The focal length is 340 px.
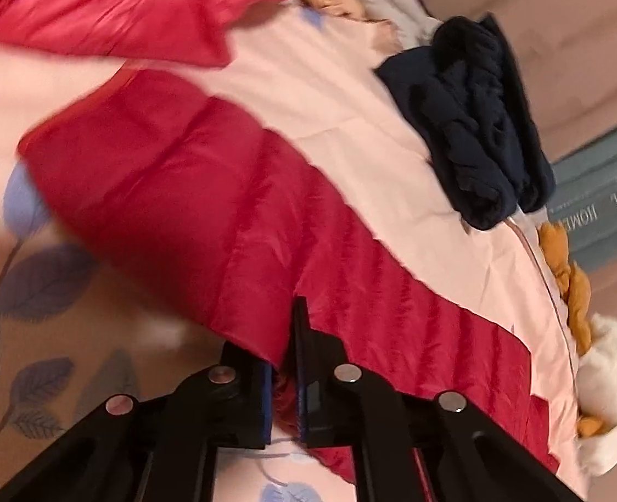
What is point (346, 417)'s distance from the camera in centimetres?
7.0

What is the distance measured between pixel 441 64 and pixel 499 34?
0.350 feet

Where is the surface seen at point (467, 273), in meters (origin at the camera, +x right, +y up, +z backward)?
(0.192, -0.030, -0.375)

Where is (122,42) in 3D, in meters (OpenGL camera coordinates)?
(-0.095, 0.106, -0.130)

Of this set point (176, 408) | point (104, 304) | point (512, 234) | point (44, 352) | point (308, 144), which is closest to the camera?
point (176, 408)

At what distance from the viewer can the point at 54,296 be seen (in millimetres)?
94

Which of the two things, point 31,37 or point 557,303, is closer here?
point 31,37

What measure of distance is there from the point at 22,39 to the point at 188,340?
0.164 m

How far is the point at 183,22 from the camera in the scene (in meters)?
0.146

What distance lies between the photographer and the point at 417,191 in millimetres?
345

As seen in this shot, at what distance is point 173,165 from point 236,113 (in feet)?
0.187

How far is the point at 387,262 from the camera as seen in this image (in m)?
0.210

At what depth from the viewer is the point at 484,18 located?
1.148 feet

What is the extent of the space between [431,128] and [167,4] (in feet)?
1.165

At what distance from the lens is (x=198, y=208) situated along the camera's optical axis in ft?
0.401

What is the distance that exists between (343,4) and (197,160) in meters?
0.406

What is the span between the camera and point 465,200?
40.9 cm

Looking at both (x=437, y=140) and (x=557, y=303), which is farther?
(x=557, y=303)

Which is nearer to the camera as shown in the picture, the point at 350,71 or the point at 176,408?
the point at 176,408

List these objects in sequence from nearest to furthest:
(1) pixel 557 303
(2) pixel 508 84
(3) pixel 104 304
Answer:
(3) pixel 104 304
(2) pixel 508 84
(1) pixel 557 303

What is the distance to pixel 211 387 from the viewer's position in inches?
2.84

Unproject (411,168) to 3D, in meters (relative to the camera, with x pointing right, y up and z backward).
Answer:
(0.114, 0.088, -0.352)

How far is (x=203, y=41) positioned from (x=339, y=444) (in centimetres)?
20.7
